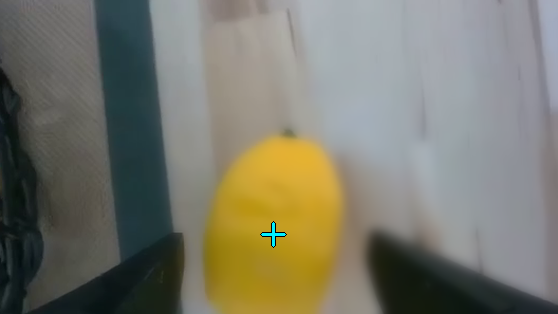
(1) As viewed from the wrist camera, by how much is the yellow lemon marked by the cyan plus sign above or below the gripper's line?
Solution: 0.3 inches up
